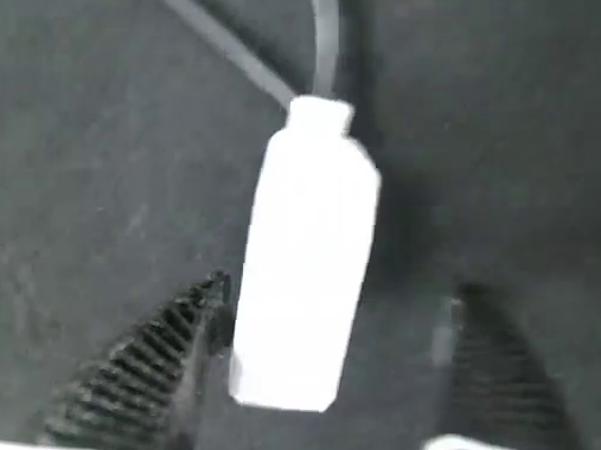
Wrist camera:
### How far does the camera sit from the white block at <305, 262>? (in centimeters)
That's 9.8 cm.

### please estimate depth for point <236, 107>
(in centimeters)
About 11.2 cm.

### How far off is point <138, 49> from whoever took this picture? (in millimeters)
108 mm or so.

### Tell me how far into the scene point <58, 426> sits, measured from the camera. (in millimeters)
Close to 83 mm.

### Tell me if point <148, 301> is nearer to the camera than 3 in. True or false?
False

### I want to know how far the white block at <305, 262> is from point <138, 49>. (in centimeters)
Estimated: 5.6 cm.

